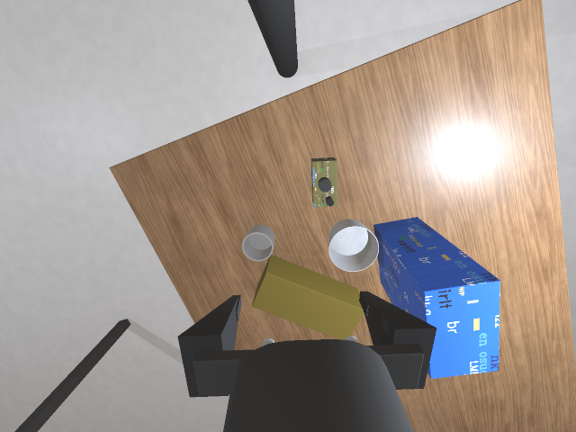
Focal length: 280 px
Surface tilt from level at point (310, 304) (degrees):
0 degrees
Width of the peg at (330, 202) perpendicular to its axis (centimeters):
1.3 cm
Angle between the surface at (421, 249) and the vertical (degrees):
0 degrees
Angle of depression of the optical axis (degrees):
72 degrees
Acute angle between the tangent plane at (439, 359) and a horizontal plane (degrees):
0 degrees
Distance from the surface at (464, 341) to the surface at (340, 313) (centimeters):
22.8 cm
